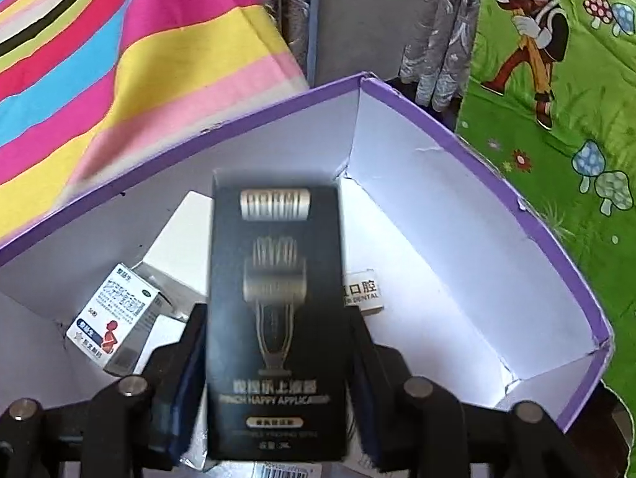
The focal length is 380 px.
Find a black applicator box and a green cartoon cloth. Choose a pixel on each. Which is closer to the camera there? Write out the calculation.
Black applicator box: at (277, 327), depth ≈ 9.1 cm
Green cartoon cloth: at (569, 114), depth ≈ 34.1 cm
Comparison: 9.1 < 34.1
Closer: black applicator box
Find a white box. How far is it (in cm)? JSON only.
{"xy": [111, 330], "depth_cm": 22.9}
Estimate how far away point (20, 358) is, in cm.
18.6
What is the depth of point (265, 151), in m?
0.26
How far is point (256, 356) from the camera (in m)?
0.09
